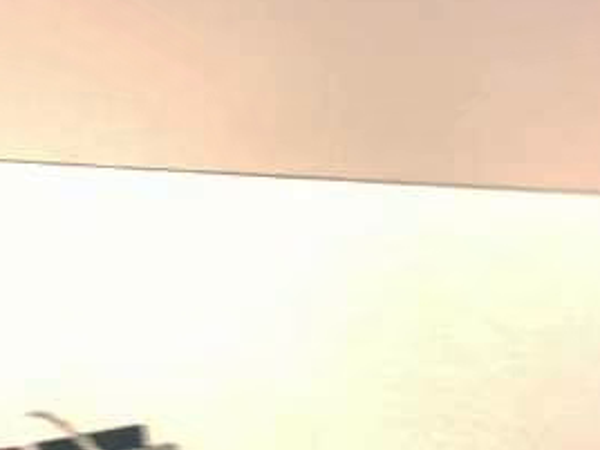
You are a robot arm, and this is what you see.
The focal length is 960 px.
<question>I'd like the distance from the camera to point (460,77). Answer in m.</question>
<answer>I'd estimate 0.510 meters.</answer>
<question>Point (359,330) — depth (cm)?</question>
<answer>Approximately 48.9 centimeters.</answer>
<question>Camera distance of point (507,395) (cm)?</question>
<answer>Roughly 47.0 centimeters.</answer>
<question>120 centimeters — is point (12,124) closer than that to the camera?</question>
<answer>Yes</answer>
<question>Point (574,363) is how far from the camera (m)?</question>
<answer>It's 0.487 meters away.</answer>
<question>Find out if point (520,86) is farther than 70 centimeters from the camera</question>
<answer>No</answer>
